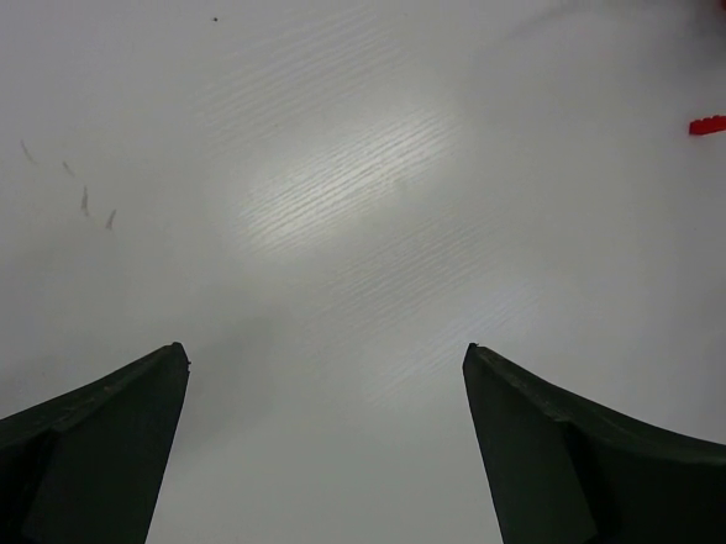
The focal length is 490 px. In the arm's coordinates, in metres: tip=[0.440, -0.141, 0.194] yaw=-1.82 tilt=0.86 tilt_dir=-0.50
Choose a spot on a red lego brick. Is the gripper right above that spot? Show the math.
Red lego brick: pixel (715, 123)
Where the gripper would land: (259, 313)
Offset right in the image ≈ 0.379 m
Offset up in the image ≈ 0.149 m
Image right, in the arm's axes = (cos(yaw), sin(yaw)) = (cos(-1.82), sin(-1.82)) = (-0.247, -0.969)
Image up, in the arm's axes = (-sin(yaw), cos(yaw)) = (0.969, -0.247)
Move = offset right × image right + offset up × image up = 0.379 × (-0.247, -0.969) + 0.149 × (0.969, -0.247) = (0.051, -0.404) m
Target = tip + move = (0.440, -0.141) + (0.051, -0.404) = (0.491, -0.545) m
Distance to move = √(0.051² + (-0.404)²) = 0.407 m
Lined up (within 0.02 m)? 0.407 ≥ 0.02, so no
